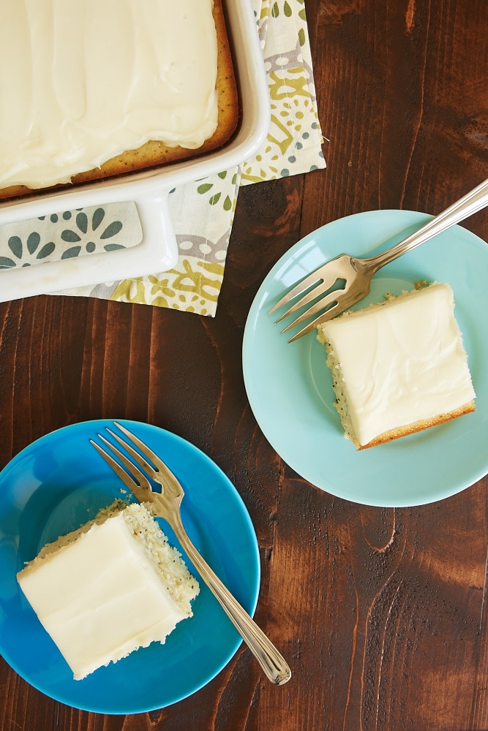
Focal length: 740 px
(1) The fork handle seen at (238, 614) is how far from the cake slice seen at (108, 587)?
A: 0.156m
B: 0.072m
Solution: B
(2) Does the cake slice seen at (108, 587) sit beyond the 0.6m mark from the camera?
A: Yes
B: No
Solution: B
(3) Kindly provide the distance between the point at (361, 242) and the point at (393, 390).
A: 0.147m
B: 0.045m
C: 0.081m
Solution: C
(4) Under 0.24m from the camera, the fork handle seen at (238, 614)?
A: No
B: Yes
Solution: A
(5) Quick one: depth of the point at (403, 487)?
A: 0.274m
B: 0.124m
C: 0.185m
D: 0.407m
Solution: D
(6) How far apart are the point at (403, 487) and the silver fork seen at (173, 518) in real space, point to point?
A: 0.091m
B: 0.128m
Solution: B
